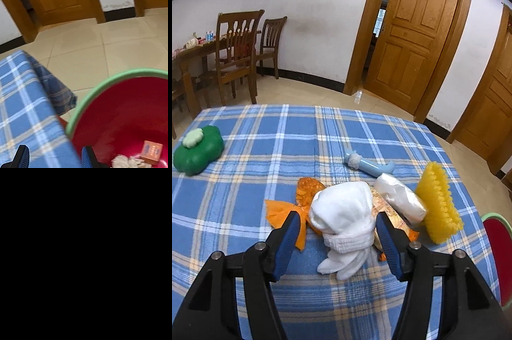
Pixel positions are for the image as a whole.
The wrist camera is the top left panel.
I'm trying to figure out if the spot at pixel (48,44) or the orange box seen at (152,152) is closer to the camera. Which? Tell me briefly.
The orange box seen at (152,152) is nearer the lens.
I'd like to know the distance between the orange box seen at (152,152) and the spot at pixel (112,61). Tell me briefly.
approx 91.6cm
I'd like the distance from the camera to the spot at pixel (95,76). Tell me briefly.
The camera is 113.0cm from the spot at pixel (95,76).
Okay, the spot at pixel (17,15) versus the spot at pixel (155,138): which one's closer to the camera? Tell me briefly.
Pretty sure it's the spot at pixel (155,138).
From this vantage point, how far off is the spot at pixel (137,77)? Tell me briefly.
That's 26.8cm.
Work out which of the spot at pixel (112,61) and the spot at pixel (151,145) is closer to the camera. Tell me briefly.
The spot at pixel (151,145).
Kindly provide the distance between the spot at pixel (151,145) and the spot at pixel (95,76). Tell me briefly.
Around 80.1cm.
